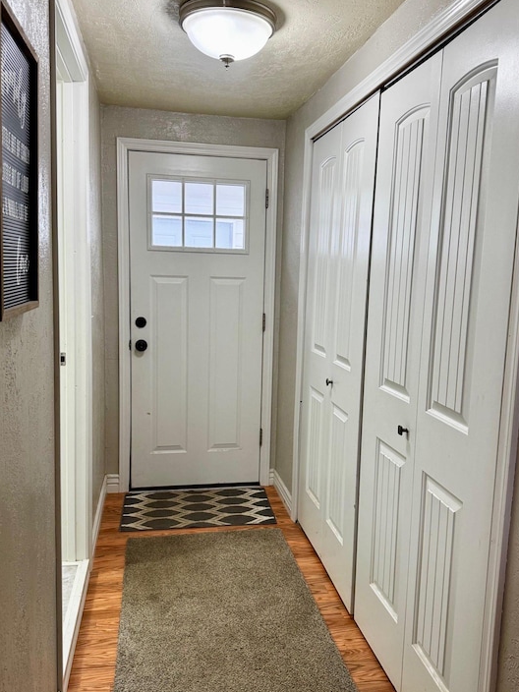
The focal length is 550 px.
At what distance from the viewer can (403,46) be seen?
1.79m

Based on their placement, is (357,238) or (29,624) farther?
(357,238)

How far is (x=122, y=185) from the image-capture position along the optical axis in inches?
127

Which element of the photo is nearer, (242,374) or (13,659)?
(13,659)

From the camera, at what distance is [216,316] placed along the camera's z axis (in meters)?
3.44

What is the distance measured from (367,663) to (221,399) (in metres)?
1.84

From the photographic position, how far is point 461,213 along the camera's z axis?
146 centimetres

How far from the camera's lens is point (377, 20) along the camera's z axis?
195cm

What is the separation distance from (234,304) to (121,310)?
2.25 feet

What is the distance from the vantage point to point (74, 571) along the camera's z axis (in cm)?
236

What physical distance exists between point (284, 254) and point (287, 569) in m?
1.80

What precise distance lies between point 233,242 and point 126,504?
5.58 feet

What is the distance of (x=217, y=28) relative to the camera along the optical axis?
1.88 m

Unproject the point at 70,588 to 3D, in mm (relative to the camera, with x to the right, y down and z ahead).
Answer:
(-764, 979, 2234)

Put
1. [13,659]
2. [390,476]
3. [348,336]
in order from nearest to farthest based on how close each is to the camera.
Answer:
1. [13,659]
2. [390,476]
3. [348,336]

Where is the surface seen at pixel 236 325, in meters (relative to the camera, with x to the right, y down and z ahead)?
(-0.14, -0.13, 3.47)

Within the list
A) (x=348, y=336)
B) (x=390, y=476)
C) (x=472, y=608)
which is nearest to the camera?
(x=472, y=608)

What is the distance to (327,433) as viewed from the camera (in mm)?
2564

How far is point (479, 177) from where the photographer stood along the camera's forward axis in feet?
4.54

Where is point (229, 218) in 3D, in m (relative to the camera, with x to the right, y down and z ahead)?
(-0.18, -0.78, 3.39)

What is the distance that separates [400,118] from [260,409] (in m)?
2.14

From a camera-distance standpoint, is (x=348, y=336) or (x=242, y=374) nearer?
(x=348, y=336)

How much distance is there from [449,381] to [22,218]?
1132 millimetres
